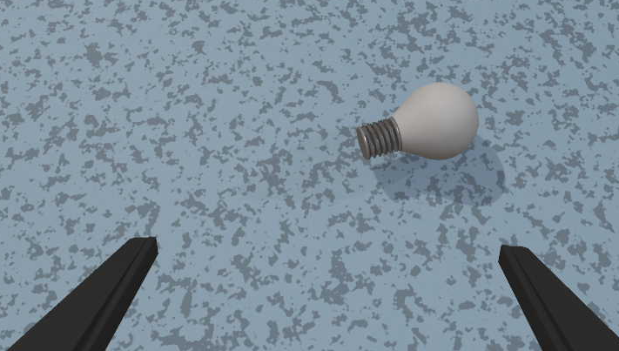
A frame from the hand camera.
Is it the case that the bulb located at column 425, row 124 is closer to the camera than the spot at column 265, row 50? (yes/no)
yes

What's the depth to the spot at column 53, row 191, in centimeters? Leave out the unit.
18.7

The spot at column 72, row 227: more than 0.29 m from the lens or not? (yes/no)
no

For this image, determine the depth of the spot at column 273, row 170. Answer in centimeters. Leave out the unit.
18.7

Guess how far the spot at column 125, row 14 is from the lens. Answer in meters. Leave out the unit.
0.213

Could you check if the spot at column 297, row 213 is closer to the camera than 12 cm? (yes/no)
no

